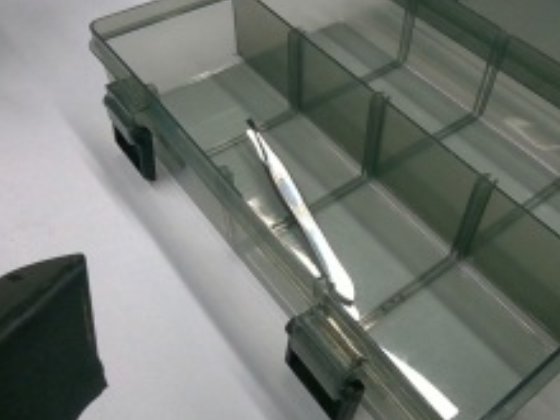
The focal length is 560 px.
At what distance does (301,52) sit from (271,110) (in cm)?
3.5

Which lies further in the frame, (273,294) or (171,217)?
(171,217)

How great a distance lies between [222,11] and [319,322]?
16.1cm

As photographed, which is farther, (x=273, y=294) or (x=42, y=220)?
(x=42, y=220)

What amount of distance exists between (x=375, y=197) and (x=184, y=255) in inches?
2.95

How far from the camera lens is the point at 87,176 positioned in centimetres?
22.5

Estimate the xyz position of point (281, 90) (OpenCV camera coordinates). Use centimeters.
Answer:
(0.1, -5.3, 25.0)

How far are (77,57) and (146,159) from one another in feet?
0.33

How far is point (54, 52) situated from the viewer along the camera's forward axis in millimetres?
280

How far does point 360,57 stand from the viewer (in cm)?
27.1

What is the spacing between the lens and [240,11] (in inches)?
9.72

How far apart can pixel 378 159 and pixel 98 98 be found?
13.1 cm

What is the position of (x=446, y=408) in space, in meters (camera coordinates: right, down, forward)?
(0.049, 0.059, 0.158)

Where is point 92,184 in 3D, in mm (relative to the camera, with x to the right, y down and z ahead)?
(-73, -10, 222)

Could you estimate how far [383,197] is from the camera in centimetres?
21.2

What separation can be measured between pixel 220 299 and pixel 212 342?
0.02 meters

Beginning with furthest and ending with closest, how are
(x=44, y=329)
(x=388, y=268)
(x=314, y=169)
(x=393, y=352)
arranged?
(x=314, y=169) → (x=388, y=268) → (x=393, y=352) → (x=44, y=329)

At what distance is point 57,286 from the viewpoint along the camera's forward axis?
7.9cm

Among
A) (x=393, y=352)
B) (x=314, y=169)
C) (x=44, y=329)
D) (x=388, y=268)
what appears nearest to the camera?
(x=44, y=329)

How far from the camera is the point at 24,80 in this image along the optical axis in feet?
0.87

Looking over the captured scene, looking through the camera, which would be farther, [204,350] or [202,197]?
[202,197]

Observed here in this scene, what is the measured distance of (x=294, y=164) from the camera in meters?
0.23

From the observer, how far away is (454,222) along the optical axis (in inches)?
7.30
